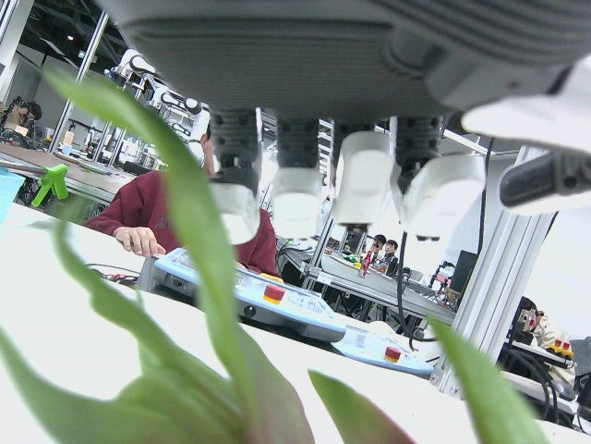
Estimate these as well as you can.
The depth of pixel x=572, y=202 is 135 mm.
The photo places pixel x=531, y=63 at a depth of 69 mm.
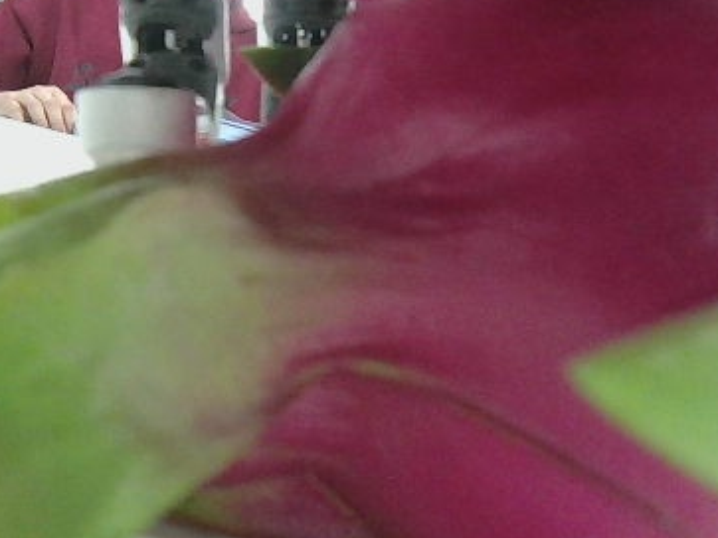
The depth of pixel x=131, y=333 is 105 mm.
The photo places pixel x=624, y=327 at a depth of 101 mm.
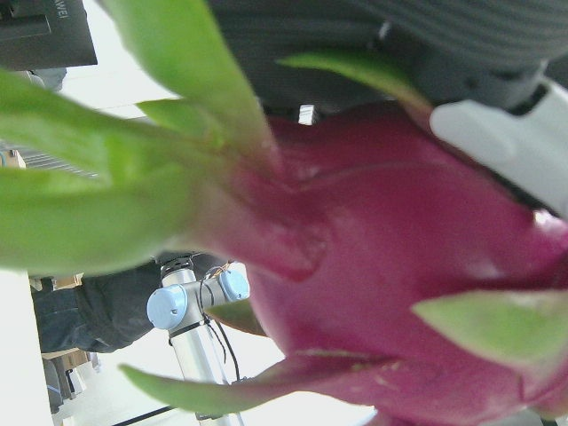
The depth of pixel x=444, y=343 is 98 mm.
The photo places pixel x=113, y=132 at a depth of 85 mm.
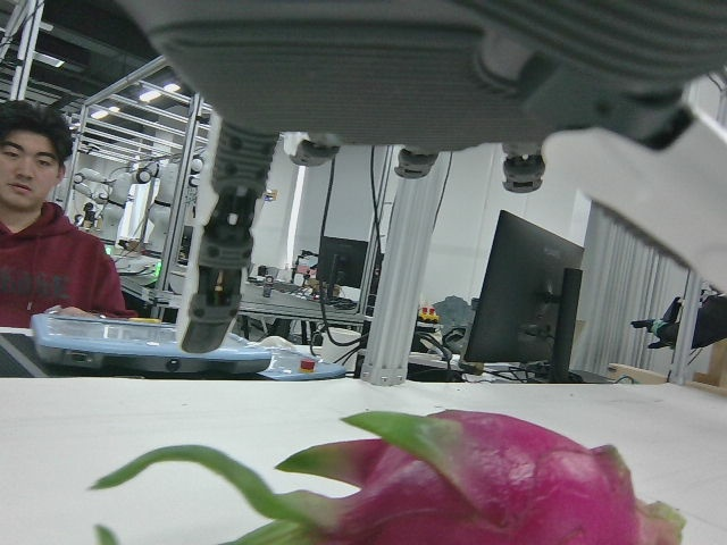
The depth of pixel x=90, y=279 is 1393 mm.
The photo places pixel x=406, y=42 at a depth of 79 mm.
